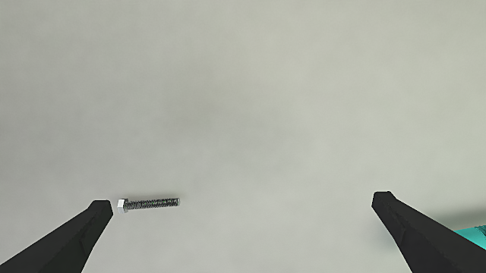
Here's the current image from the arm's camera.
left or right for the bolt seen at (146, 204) left
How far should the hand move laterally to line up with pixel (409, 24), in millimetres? 77 to the right
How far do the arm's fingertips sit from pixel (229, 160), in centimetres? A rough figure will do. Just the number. 4
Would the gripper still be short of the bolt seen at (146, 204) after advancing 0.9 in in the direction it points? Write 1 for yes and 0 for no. 1
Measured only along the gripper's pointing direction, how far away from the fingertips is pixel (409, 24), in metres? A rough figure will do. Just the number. 0.04
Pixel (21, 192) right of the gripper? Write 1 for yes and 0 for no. 0
